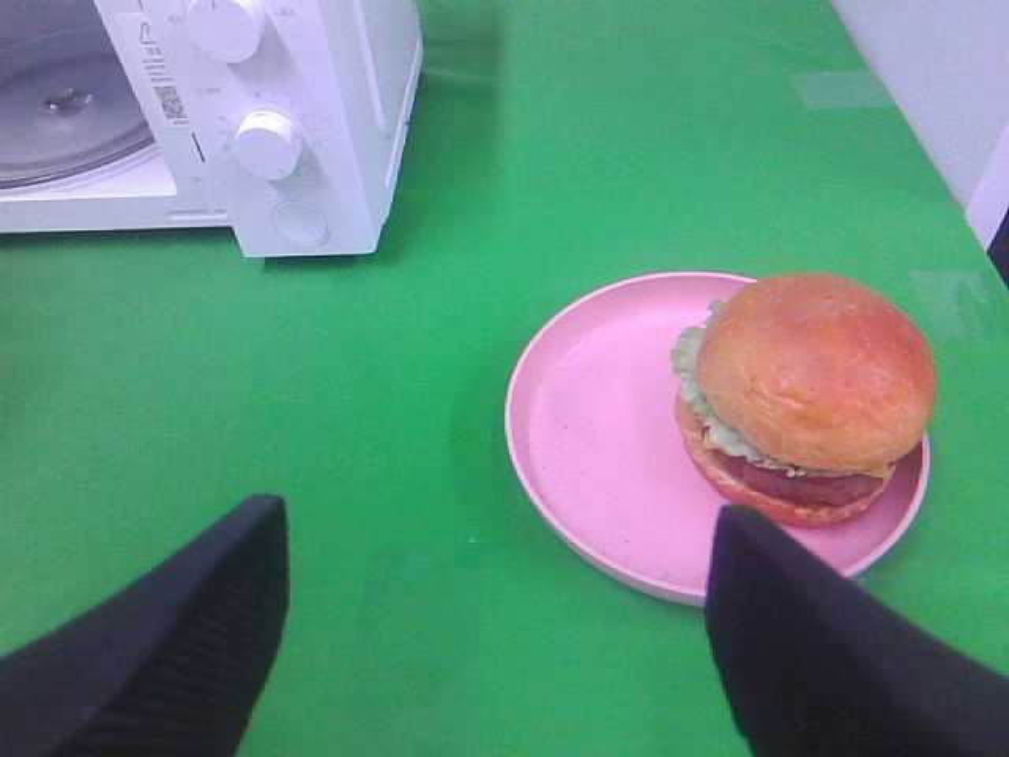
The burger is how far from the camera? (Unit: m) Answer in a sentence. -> It's 0.335 meters away.
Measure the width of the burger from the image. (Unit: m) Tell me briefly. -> Roughly 0.116 meters.
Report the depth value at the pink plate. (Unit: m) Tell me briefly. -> Around 0.434 meters.
